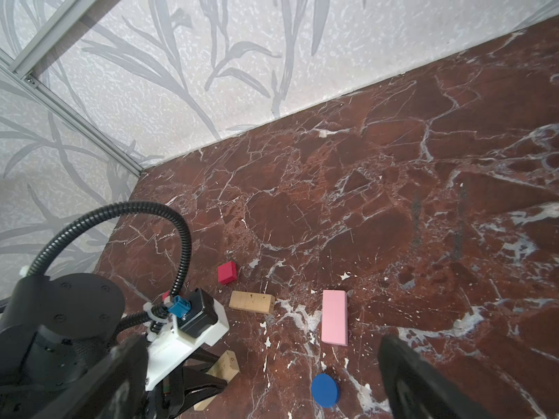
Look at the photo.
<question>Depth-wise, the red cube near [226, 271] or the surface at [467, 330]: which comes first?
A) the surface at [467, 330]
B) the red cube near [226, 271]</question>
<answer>A</answer>
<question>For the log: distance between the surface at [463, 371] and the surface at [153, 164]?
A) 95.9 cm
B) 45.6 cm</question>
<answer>A</answer>
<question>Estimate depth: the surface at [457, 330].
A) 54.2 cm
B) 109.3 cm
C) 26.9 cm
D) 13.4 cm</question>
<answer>C</answer>
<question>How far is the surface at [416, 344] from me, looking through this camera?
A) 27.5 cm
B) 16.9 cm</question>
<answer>A</answer>
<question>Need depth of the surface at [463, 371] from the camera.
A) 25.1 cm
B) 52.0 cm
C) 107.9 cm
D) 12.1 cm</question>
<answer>A</answer>
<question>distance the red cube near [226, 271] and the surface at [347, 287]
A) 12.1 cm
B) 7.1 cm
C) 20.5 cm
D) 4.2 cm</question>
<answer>C</answer>
